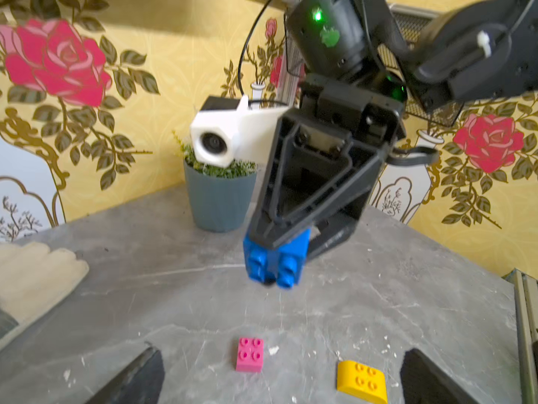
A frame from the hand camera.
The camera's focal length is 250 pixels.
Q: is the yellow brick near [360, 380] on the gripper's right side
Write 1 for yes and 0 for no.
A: 1
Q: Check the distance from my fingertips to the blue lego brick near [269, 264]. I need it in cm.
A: From the end effector fingertips to the blue lego brick near [269, 264] it is 6.2 cm.
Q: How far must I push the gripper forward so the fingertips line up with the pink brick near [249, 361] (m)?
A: In the pointing direction, the distance still to close between the jaws and the pink brick near [249, 361] is 0.136 m.
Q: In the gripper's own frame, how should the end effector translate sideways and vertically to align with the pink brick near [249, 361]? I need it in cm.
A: In the end effector's frame, pointing the fingers straight at the pink brick near [249, 361] calls for a shift of 3.4 cm left and 19.3 cm down.
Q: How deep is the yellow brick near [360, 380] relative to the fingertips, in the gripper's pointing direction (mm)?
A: Along the gripper's pointing direction, the yellow brick near [360, 380] lies ahead of the fingertips by 130 mm.
